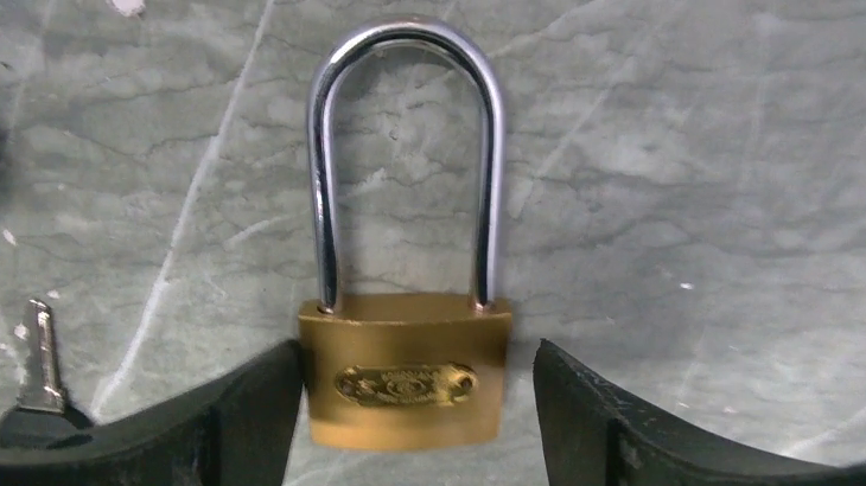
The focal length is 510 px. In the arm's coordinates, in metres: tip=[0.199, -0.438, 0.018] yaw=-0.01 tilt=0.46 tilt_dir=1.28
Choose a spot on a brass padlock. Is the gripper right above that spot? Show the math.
Brass padlock: pixel (407, 350)
Going straight down, the gripper lands at: (417, 347)
Offset right in the picture ≈ -0.004 m
Offset up in the picture ≈ 0.006 m
Picture right, in the arm's axes = (cos(yaw), sin(yaw)) = (cos(-0.01), sin(-0.01)) = (1.000, -0.010)
Picture up, in the arm's axes = (-sin(yaw), cos(yaw)) = (0.010, 1.000)
Move = offset right · picture right + offset up · picture up = -0.004 · (1.000, -0.010) + 0.006 · (0.010, 1.000) = (-0.004, 0.006) m
New position = tip + move = (0.199, -0.438) + (-0.004, 0.006) = (0.195, -0.432) m
Distance to move = √((-0.004)² + 0.006²) = 0.007 m
Lined up (within 0.02 m)? 0.007 < 0.02, so yes
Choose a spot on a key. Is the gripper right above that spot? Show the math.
Key: pixel (43, 420)
Going straight down, the gripper lands at: (417, 347)
Offset right in the picture ≈ -0.113 m
Offset up in the picture ≈ -0.022 m
Picture right, in the arm's axes = (cos(yaw), sin(yaw)) = (cos(-0.01), sin(-0.01)) = (1.000, -0.010)
Picture up, in the arm's axes = (-sin(yaw), cos(yaw)) = (0.010, 1.000)
Move = offset right · picture right + offset up · picture up = -0.113 · (1.000, -0.010) + (-0.022) · (0.010, 1.000) = (-0.113, -0.021) m
New position = tip + move = (0.199, -0.438) + (-0.113, -0.021) = (0.086, -0.459) m
Distance to move = √((-0.113)² + (-0.021)²) = 0.115 m
Lined up (within 0.02 m)? 0.115 ≥ 0.02, so no
